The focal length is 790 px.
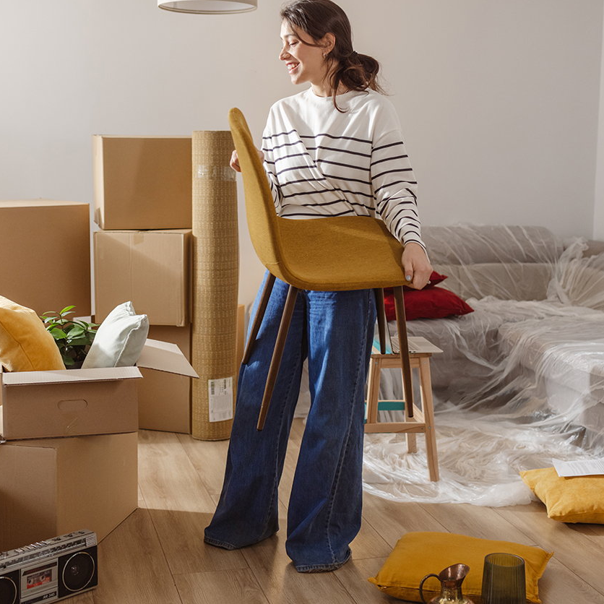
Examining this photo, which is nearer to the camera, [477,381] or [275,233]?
[275,233]

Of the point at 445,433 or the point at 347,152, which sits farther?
the point at 445,433

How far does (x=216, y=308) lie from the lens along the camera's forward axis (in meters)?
2.89

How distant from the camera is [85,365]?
2.01 metres

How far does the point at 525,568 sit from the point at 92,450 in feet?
3.49

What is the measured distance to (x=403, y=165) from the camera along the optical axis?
1723mm

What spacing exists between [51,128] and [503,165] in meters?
2.17

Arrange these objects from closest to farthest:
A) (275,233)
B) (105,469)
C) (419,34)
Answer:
(275,233), (105,469), (419,34)

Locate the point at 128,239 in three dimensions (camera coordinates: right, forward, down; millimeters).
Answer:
(-628, 2900, -227)

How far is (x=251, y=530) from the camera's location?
1.98 m

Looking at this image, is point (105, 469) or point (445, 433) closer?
point (105, 469)

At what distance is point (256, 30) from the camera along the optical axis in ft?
11.9

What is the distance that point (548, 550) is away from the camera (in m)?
1.99

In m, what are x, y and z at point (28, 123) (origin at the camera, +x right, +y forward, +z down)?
(-1.16, 3.40, -0.76)

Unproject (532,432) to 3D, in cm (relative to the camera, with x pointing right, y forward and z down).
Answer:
(84, 285, 47)

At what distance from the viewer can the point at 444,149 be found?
12.8ft

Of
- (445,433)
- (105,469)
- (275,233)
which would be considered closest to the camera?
(275,233)

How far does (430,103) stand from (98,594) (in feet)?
9.40

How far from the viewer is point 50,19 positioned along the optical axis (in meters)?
3.37

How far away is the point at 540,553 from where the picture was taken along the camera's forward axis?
1.85m

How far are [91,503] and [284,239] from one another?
85cm

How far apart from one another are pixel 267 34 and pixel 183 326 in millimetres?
1503

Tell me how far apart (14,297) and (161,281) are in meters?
0.50
